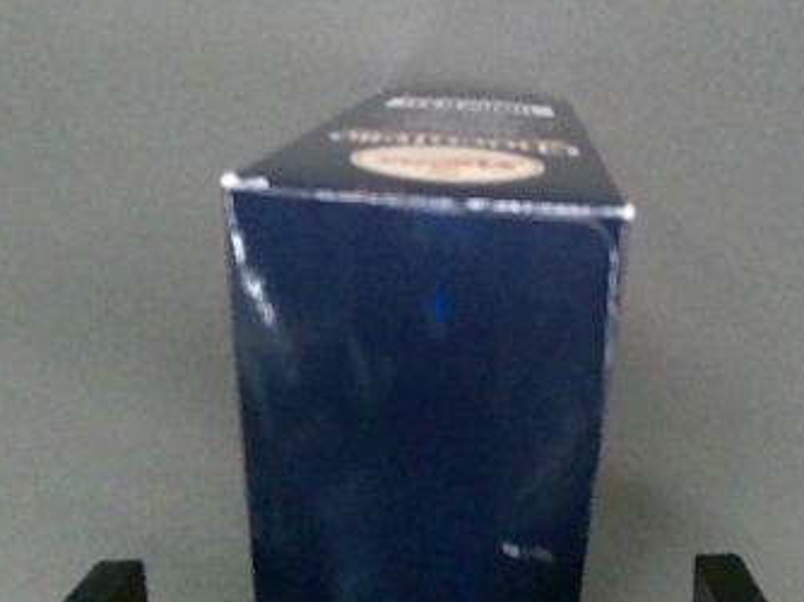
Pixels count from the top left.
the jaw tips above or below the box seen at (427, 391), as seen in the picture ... Below
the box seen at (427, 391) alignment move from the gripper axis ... Right 0.2 inches, up 1.8 inches
